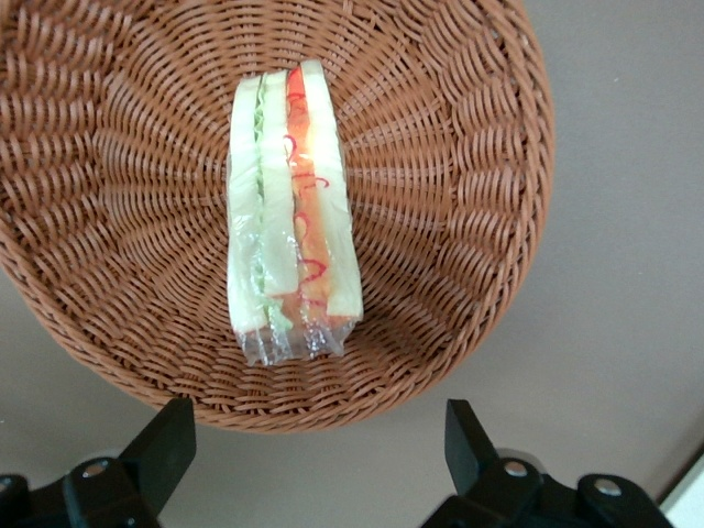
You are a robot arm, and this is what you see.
Please say if the sandwich seen at (x=288, y=215) is on the left or right of the tool.
Answer: left
Is 38 centimeters more than the distance from the fingertips to the basket seen at (x=462, y=165)? True or false?
Answer: true
Determine the axial distance between the fingertips and the sandwich seen at (x=288, y=215). I need it in cm. Round it. Leave out the unit.
Answer: 2
Wrist camera view: which way, up or down, to aim the gripper at the sandwich seen at (x=288, y=215)?
Answer: up
